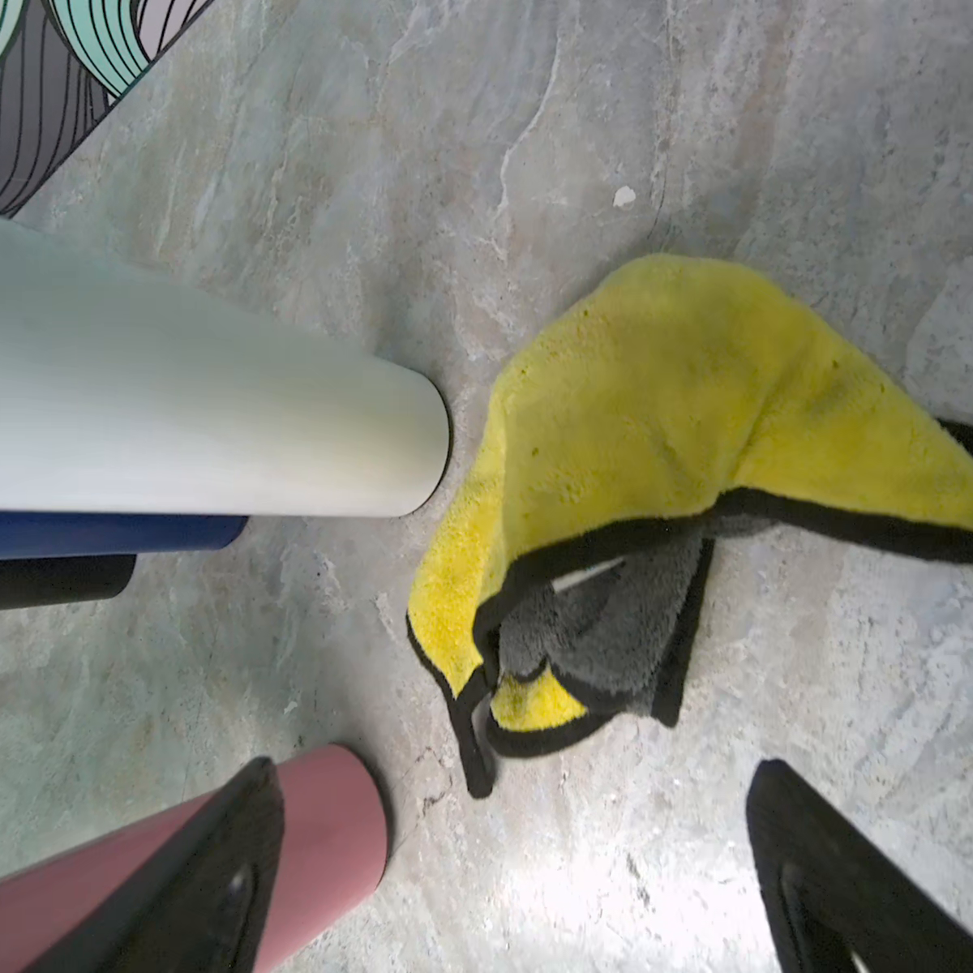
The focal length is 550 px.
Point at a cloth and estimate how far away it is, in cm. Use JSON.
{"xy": [690, 417], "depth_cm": 14.1}
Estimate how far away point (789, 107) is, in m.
0.184
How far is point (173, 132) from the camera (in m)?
0.381
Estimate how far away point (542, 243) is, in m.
0.227
